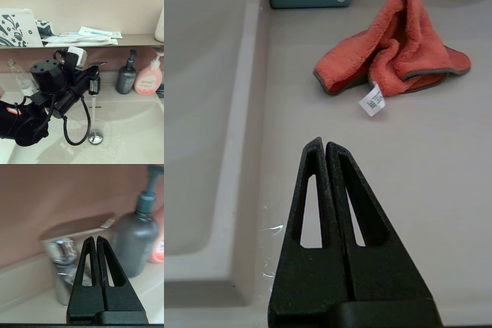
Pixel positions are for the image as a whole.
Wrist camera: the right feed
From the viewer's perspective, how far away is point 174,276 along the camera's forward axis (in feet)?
0.577

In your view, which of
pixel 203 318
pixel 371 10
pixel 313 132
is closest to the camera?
pixel 203 318

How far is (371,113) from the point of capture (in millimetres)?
306

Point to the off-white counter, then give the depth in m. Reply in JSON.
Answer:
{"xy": [477, 191], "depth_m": 0.269}

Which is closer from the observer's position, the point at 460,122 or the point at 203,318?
the point at 203,318

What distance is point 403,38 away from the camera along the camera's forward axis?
0.312 metres

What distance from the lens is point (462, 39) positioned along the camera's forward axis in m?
0.372

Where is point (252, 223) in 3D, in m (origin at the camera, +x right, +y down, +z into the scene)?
(-0.059, 0.046, 0.237)

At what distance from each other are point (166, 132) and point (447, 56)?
0.320 meters

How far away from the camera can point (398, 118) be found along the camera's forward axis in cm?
31.0

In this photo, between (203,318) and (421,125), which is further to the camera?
(421,125)

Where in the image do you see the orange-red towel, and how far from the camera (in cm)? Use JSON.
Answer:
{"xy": [392, 60], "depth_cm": 31.8}

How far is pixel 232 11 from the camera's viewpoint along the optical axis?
0.336 metres

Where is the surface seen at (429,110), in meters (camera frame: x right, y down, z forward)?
(0.100, -0.053, 0.316)

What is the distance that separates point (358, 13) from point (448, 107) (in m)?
0.173

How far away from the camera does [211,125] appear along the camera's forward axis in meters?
0.328

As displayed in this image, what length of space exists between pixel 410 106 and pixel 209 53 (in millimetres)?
241

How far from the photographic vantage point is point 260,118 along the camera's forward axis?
0.296m

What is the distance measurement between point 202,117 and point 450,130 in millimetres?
256
